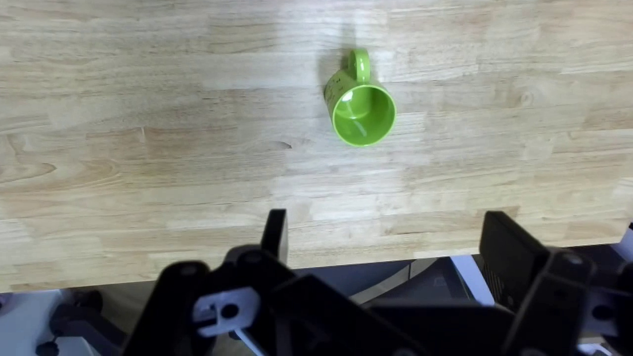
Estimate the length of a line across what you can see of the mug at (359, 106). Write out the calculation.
True size ≈ 12.0 cm
Endpoints: (339, 69), (378, 141)
Size in the image = √((378 - 339)² + (141 - 69)²) = 82 px
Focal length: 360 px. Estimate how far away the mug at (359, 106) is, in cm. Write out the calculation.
Depth = focal length × true size / size in the image = 360 × 12.0 / 82 = 52.7 cm
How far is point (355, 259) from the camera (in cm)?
73.5
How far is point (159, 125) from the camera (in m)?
0.552
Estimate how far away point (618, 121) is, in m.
0.621
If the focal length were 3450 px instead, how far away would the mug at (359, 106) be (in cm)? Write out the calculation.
Depth = focal length × true size / size in the image = 3450 × 12.0 / 82 = 504.9 cm
